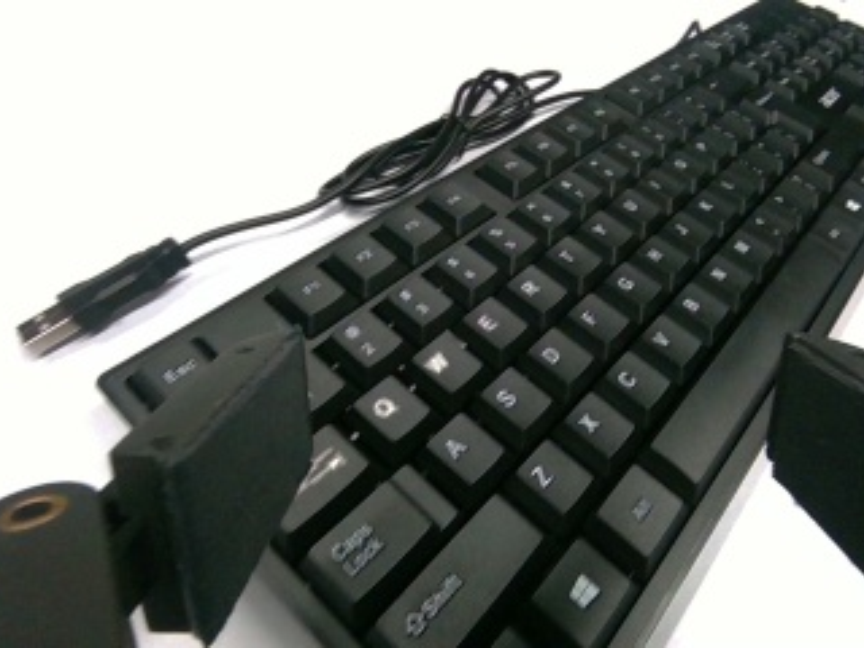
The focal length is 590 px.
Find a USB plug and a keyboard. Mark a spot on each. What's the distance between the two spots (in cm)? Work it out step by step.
USB plug: pixel (101, 298), depth ≈ 16.0 cm
Keyboard: pixel (546, 317), depth ≈ 16.7 cm
Offset across the image ≈ 12.3 cm
Depth offset = 16.7 − 16.0 = 0.7 cm
Total distance = √(offset across the image² + depth offset²) = √(12.3² + 0.7²) = 12.3 cm
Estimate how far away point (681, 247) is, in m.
0.20
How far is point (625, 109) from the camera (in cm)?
24.9
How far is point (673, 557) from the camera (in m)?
0.13
